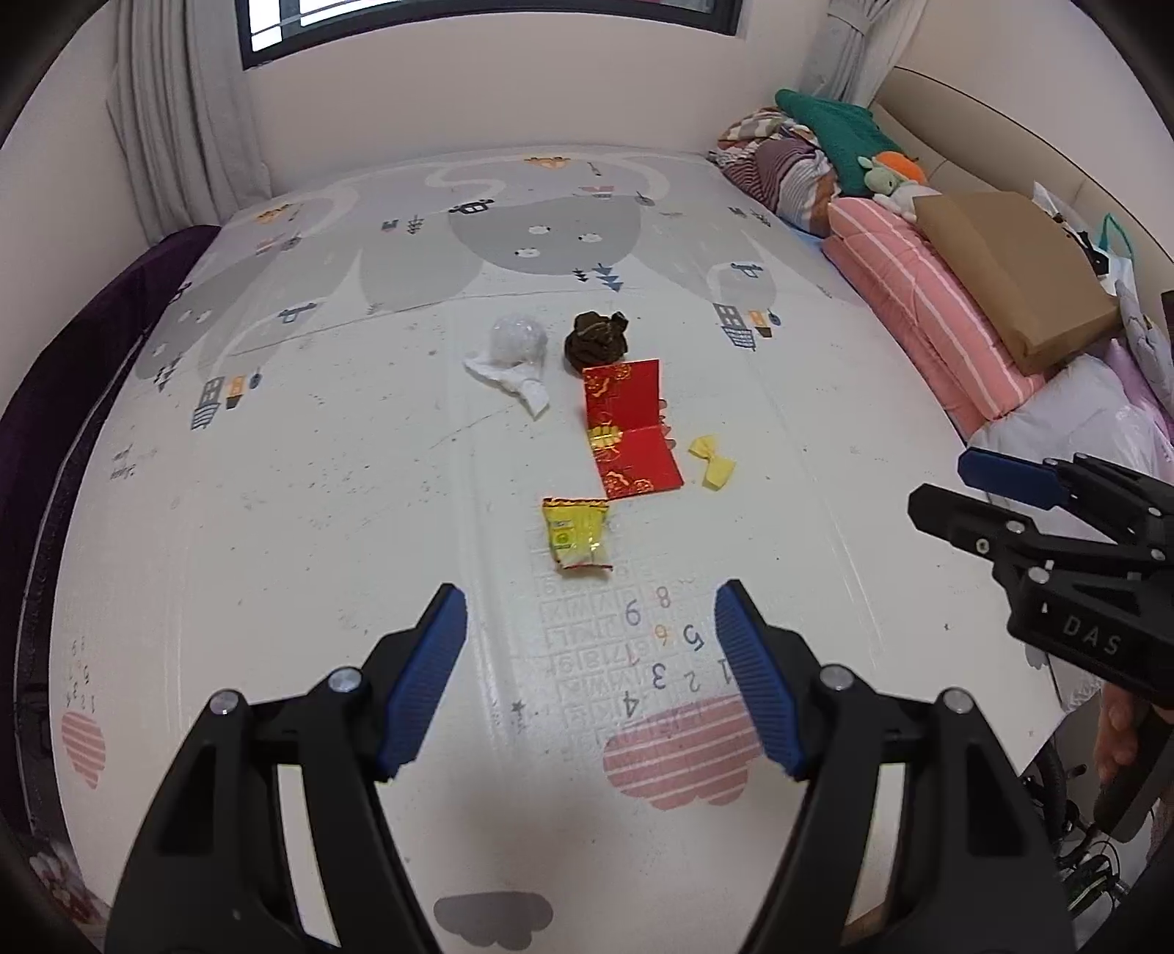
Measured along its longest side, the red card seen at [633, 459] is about 143 mm.
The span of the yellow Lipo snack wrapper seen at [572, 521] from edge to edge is 52 mm.
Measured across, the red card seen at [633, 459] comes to 87 mm.
